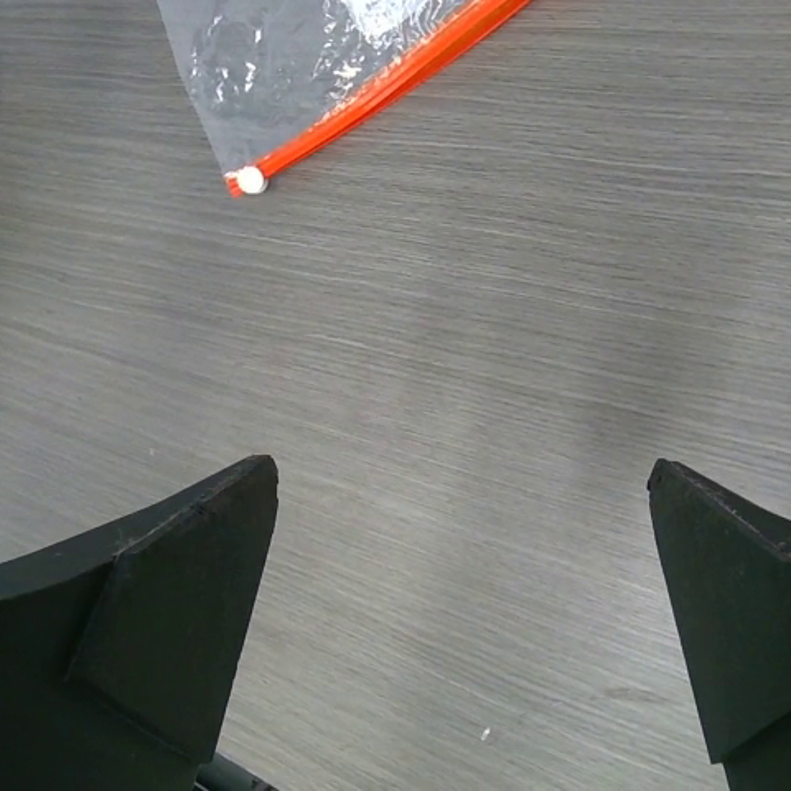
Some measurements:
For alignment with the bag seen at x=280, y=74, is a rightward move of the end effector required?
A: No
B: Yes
A
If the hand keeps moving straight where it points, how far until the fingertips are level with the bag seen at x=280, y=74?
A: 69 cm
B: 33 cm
B
